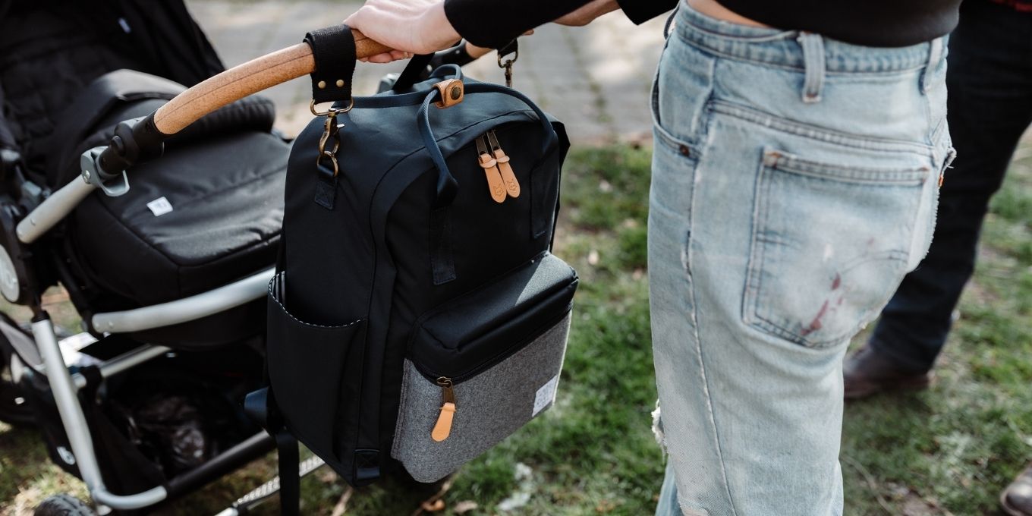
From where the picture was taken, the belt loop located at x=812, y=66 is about 100.8 cm away.
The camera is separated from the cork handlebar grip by 119.7 cm.
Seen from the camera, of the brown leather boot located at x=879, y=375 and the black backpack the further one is the brown leather boot.
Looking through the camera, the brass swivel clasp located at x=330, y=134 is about 122.5 cm away.
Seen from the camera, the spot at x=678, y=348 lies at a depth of 114.8 cm.
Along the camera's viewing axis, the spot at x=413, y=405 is 130.1 cm out.
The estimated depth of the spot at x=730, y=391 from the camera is 112.3 cm.
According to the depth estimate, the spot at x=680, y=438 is 119.2 cm from the camera.
